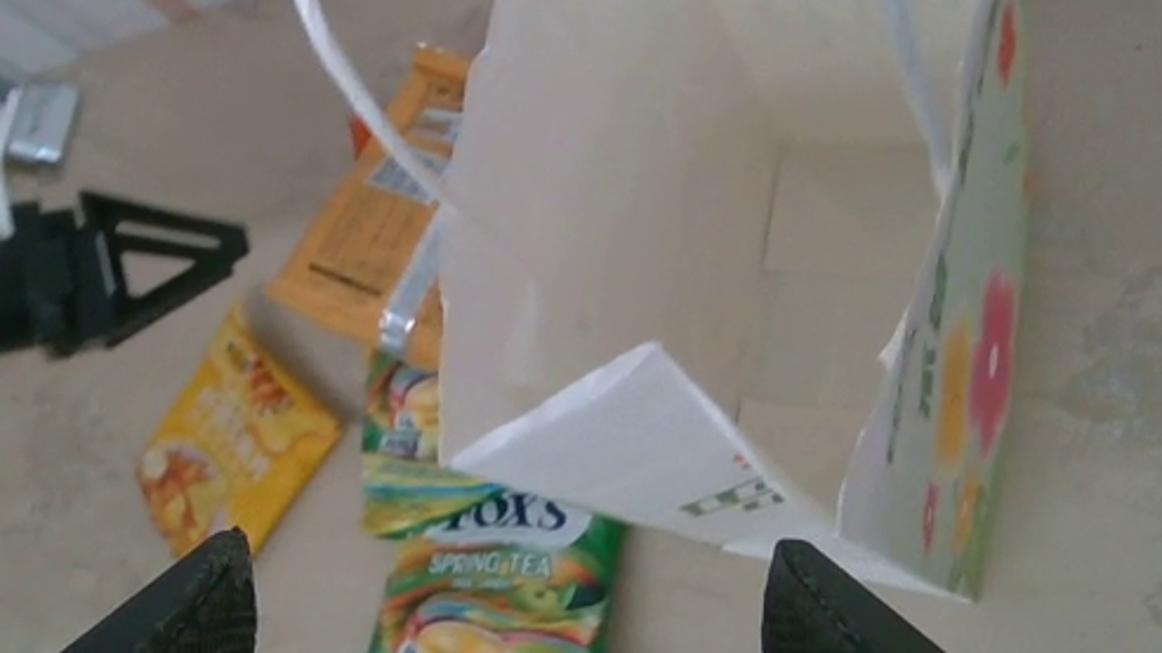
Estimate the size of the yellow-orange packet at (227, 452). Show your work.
Actual span ~ 13.6 cm
Edges: (165, 537), (286, 372)
Apparent span = sqrt((286 - 165)**2 + (537 - 372)**2) = 205 px
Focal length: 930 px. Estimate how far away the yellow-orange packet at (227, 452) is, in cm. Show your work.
Depth = focal length * actual span / apparent span = 930 * 13.6 / 205 = 61.7 cm
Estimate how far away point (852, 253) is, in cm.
45.3
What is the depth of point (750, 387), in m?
0.455
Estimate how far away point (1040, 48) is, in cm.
44.1
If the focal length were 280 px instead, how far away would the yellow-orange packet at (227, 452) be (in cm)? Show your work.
Depth = focal length * actual span / apparent span = 280 * 13.6 / 205 = 18.6 cm
